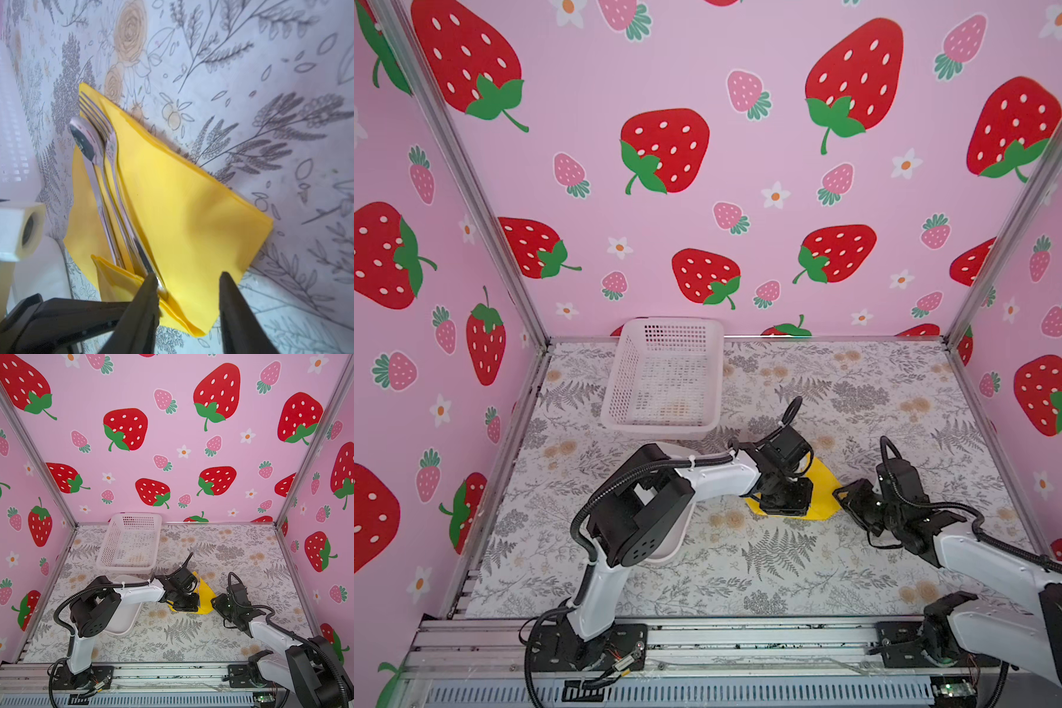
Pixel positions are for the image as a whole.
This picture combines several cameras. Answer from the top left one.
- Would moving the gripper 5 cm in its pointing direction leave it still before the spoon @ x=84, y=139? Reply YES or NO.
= YES.
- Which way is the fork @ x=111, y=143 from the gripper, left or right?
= left
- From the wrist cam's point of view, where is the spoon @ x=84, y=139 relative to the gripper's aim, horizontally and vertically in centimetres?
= 9.0 to the left and 3.2 up
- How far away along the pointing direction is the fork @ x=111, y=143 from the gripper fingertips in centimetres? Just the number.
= 10.1
